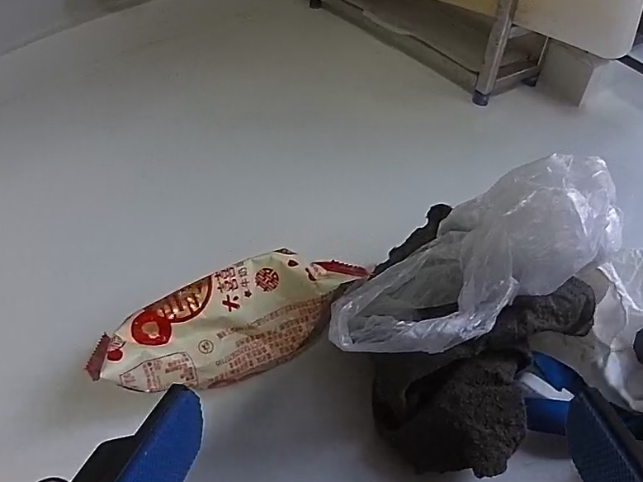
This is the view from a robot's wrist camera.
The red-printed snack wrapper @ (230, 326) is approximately 4cm in width.
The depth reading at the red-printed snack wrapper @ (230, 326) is 19cm.
